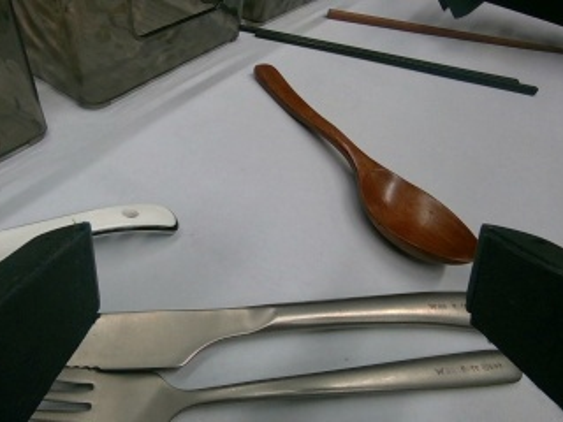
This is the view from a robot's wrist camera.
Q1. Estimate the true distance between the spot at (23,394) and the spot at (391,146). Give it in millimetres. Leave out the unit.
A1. 228

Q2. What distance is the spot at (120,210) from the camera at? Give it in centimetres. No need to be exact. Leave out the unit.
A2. 15

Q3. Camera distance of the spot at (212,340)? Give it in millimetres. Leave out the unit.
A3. 134

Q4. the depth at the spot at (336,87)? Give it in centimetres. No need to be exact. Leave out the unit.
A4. 28

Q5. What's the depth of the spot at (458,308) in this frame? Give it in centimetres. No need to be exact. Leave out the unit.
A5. 16

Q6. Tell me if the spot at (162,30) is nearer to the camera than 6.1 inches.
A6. No

